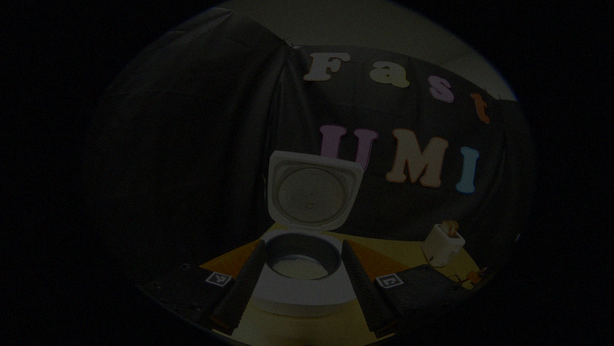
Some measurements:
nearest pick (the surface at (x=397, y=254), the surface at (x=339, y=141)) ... the surface at (x=397, y=254)
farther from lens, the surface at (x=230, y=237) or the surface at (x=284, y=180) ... the surface at (x=230, y=237)
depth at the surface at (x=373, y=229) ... 75 cm
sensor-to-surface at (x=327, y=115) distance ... 77 cm
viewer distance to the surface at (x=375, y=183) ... 72 cm
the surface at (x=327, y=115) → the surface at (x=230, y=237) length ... 94 cm
